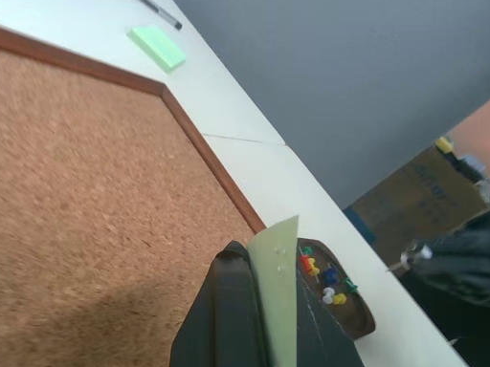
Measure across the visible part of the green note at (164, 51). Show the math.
Physical size ≈ 5.5 cm
Endpoints: (138, 27), (179, 65)
Apparent size = √((179 − 138)² + (65 − 27)²) = 56 px
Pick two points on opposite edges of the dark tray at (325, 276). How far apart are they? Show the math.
Physical size ≈ 9.1 cm
Endpoints: (301, 238), (362, 336)
Apparent size = √((362 − 301)² + (336 − 238)²) = 115 px
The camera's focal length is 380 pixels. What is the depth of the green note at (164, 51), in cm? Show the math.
Depth = focal length × physical size ÷ apparent size = 380 × 5.5 ÷ 56 = 37.3 cm
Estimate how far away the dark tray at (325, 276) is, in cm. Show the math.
Depth = focal length × physical size ÷ apparent size = 380 × 9.1 ÷ 115 = 30.1 cm
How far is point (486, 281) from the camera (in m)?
0.172
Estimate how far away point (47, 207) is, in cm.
14.3
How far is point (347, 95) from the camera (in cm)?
68.5
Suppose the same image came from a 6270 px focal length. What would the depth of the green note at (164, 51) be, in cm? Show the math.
Depth = focal length × physical size ÷ apparent size = 6270 × 5.5 ÷ 56 = 615.8 cm
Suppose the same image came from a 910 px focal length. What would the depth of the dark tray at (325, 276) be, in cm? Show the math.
Depth = focal length × physical size ÷ apparent size = 910 × 9.1 ÷ 115 = 72.0 cm
